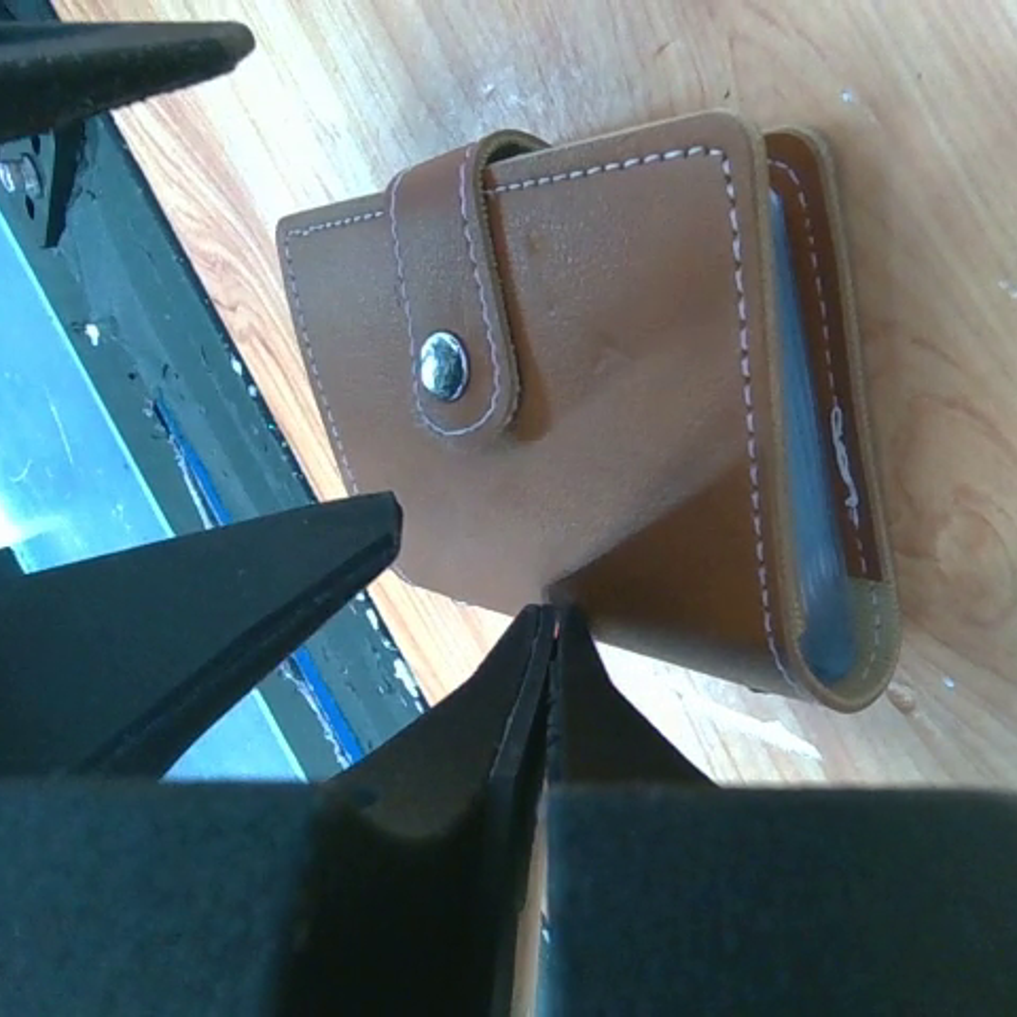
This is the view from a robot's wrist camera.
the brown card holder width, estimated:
6.7 cm.
